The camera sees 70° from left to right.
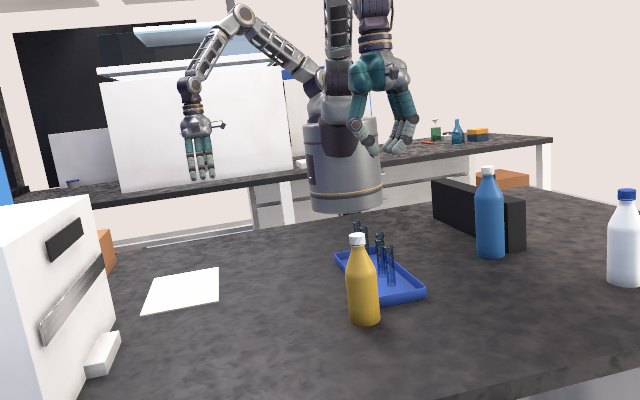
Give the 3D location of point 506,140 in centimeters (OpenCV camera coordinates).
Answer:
(137.6, -43.9, 337.3)

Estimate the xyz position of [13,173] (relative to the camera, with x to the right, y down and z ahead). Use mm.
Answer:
(-2680, -232, 3996)

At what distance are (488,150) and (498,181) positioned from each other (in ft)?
4.91

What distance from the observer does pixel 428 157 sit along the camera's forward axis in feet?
10.12

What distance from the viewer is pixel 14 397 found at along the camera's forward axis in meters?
0.71

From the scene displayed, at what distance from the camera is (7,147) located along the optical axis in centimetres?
395.1

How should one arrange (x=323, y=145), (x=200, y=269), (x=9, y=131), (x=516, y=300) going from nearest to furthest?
(x=516, y=300), (x=200, y=269), (x=323, y=145), (x=9, y=131)

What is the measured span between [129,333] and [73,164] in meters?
2.91

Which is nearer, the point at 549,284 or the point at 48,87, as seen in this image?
the point at 549,284

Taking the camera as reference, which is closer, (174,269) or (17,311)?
(17,311)

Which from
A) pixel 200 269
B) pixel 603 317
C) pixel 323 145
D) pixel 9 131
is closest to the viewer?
pixel 603 317

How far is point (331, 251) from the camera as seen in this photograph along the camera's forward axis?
151.1 cm

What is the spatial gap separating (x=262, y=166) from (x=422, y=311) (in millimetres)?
2200

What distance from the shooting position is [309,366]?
86.2 cm

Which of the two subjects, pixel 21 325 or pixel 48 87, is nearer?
pixel 21 325

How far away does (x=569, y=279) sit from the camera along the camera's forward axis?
110.2 centimetres

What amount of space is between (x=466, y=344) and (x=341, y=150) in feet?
4.00

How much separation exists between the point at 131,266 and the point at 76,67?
8.655ft

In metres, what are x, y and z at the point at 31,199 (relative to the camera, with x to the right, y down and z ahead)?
(-1.981, -0.003, 3.139)

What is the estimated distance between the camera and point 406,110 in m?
1.14

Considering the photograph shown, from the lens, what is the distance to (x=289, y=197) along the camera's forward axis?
9.617ft

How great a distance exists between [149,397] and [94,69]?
3.42 m

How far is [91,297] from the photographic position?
1.01 meters
